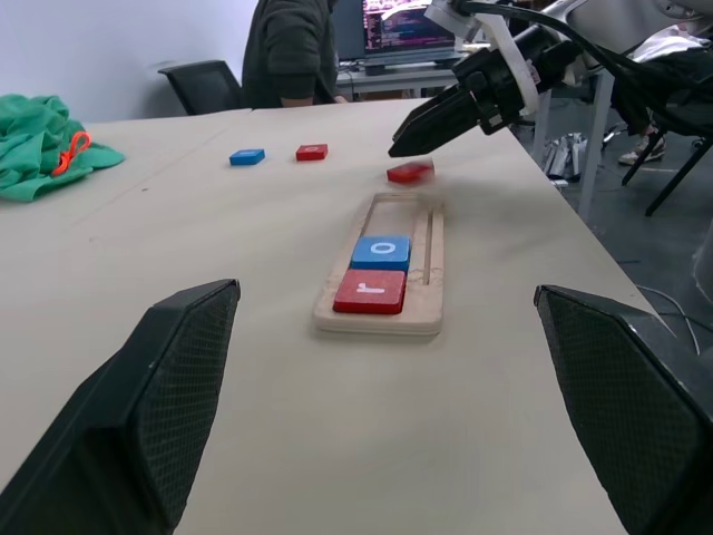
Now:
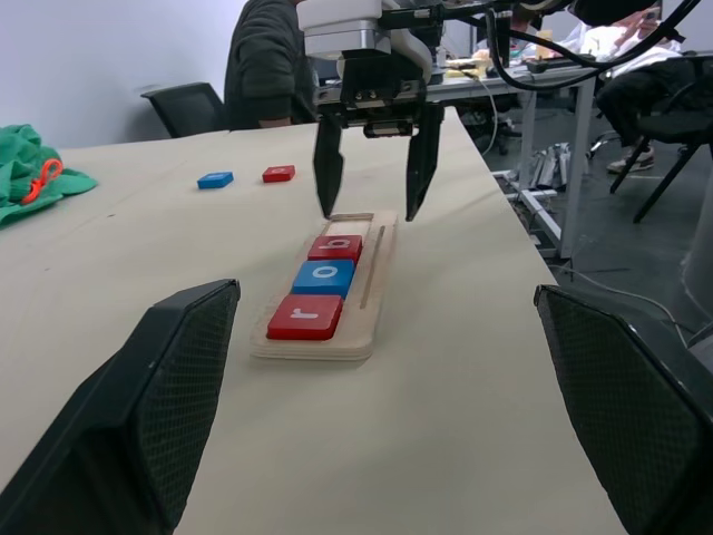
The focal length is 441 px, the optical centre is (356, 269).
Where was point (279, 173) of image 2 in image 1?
[312, 151]
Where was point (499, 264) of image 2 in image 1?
[555, 246]
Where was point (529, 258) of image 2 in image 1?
[584, 241]
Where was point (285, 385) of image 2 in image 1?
[358, 357]
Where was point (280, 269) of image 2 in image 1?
[330, 245]
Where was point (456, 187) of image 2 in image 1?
[496, 170]
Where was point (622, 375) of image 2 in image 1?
on the gripper
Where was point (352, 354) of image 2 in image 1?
[423, 329]
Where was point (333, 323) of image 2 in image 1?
[401, 298]
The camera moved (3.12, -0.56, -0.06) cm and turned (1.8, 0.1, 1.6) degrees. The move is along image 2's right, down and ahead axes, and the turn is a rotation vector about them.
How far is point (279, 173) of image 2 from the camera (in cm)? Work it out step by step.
In image 1: (312, 151)
Lens distortion: small
With the camera's turn undone = (312, 151) rotated by (-1.8, -0.1, -1.6) degrees = (309, 167)
Parallax in x = 309 - 279 = 30 px
Pixels from centre = 309 - 356 = -47 px
Depth = (focal length * move right - pixels from centre * move ahead) / parallax = (441 * 3.12 - (-47) * (-0.06)) / 30 = (1375.92 - 2.82) / 30 = 1373.1 / 30 = 45.8 cm
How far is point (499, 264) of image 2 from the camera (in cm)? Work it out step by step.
In image 1: (555, 246)
Lens distortion: small
With the camera's turn undone = (555, 246) rotated by (-1.8, -0.1, -1.6) degrees = (553, 254)
Parallax in x = 553 - 499 = 54 px
Pixels from centre = 553 - 356 = 197 px
Depth = (focal length * move right - pixels from centre * move ahead) / parallax = (441 * 3.12 - 197 * (-0.06)) / 54 = (1375.92 - (-11.82)) / 54 = 1387.74 / 54 = 25.7 cm
